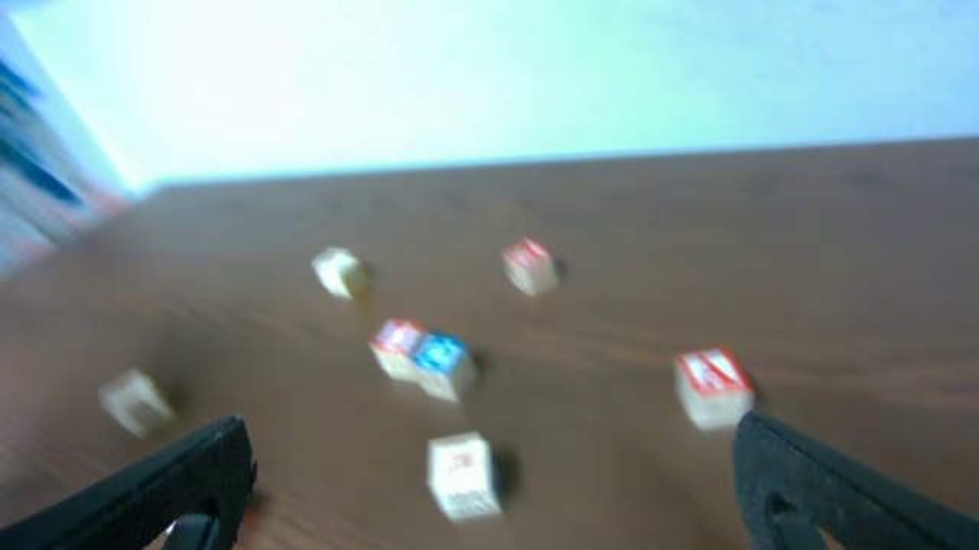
how far do the fingers have to go forward to get to the pale cube at (130, 397) Answer: 23.7 cm
Looking at the image, does the pale cube at (130, 397) sit to the right of the end effector? Answer: no
How far would my fingertips travel in a straight line to get to the block at (715, 390)? Answer: 22.1 cm
